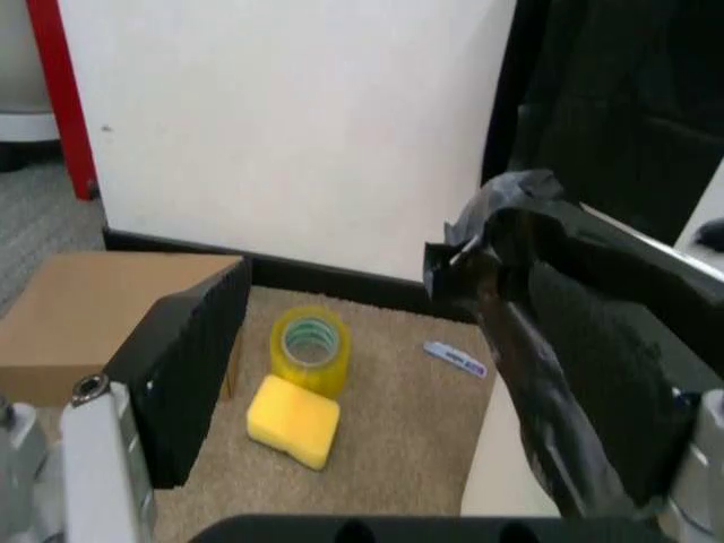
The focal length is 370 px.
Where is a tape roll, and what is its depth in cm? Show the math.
Pixel: (310, 342)
Edges: (272, 331), (348, 361)
Span in pixels = √((348 − 272)² + (361 − 331)²) = 82 px
Physical span ≈ 12.1 cm
Depth = focal length × physical span ÷ span in pixels = 370 × 12.1 ÷ 82 = 54.6 cm
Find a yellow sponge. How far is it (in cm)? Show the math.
Pixel: (292, 419)
Edges: (253, 399), (332, 439)
Span in pixels = √((332 − 253)² + (439 − 399)²) = 89 px
Physical span ≈ 11.3 cm
Depth = focal length × physical span ÷ span in pixels = 370 × 11.3 ÷ 89 = 47.0 cm
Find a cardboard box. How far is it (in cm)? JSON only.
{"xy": [82, 304], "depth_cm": 51.8}
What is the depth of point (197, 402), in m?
0.090
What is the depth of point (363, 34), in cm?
51.2
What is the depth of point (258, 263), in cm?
66.6
